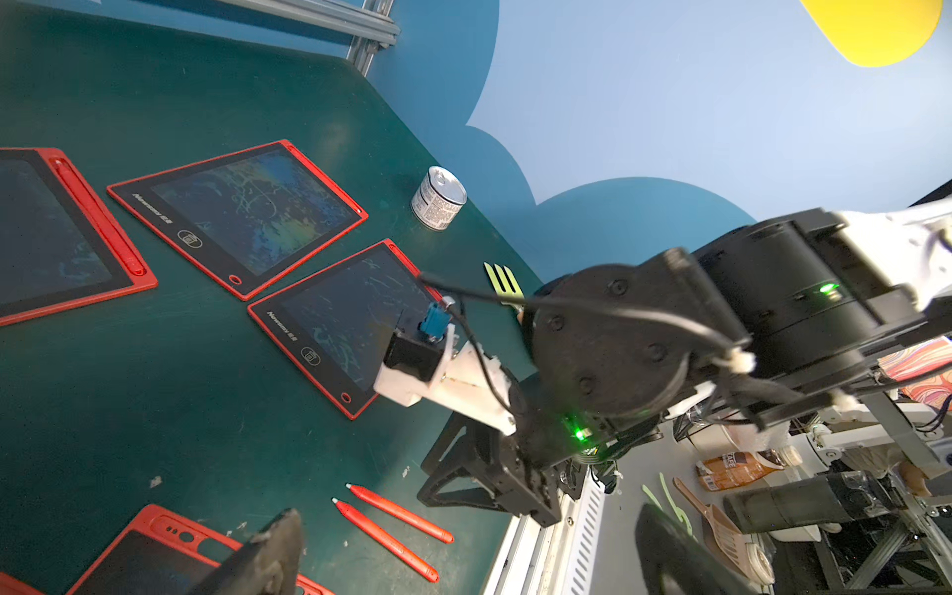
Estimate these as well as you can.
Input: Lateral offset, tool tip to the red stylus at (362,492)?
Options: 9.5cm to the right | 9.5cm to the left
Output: 9.5cm to the left
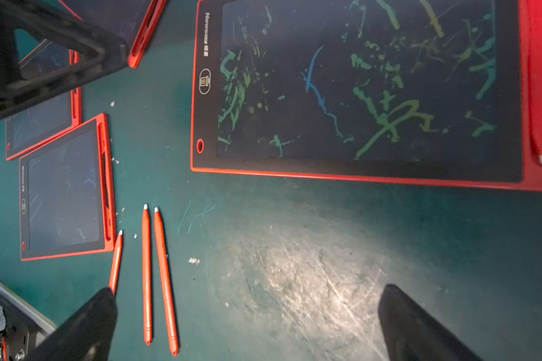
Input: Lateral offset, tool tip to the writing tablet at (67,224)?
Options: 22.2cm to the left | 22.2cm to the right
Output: 22.2cm to the left
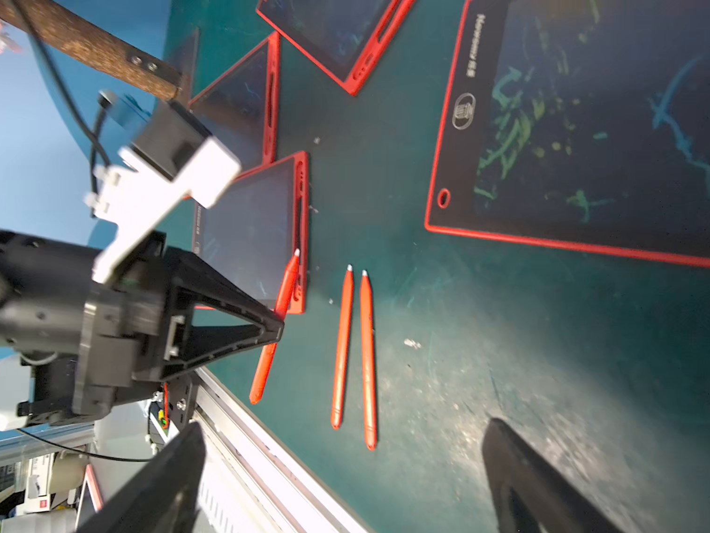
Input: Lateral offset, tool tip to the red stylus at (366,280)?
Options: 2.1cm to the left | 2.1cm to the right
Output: 2.1cm to the right
